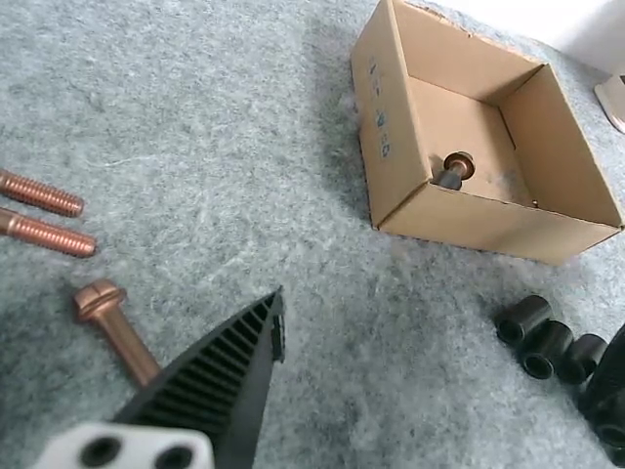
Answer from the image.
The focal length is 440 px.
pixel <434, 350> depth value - 230 mm.
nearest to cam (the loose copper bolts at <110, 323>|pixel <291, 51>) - The loose copper bolts at <110, 323>.
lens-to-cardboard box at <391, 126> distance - 254 mm.
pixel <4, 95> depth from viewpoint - 200 mm.
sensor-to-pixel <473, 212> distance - 241 mm.
